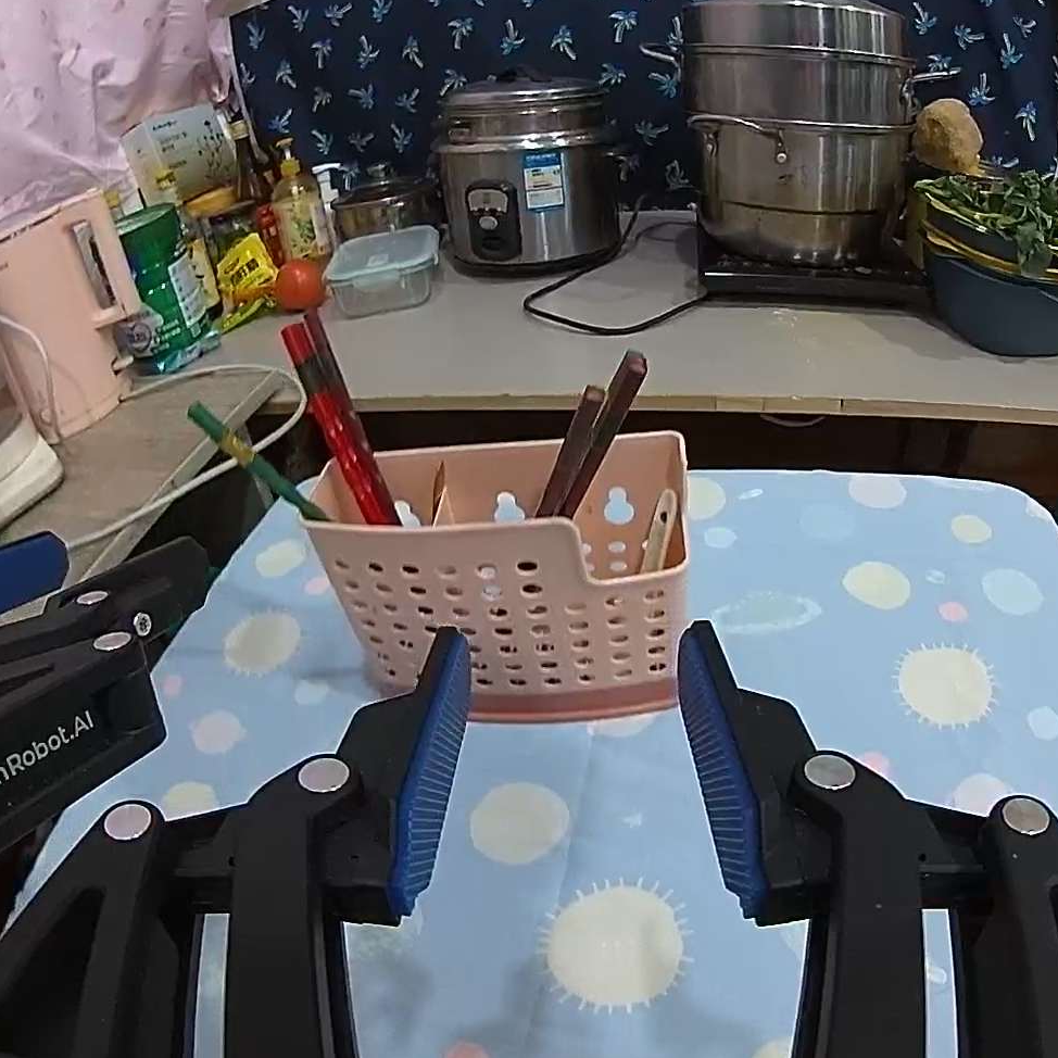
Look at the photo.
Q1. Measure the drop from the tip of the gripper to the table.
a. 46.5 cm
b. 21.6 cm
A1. b

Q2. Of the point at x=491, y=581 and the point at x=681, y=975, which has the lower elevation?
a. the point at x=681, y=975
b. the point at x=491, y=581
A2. a

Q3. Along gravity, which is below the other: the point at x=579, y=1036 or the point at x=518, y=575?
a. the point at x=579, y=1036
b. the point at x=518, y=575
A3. a

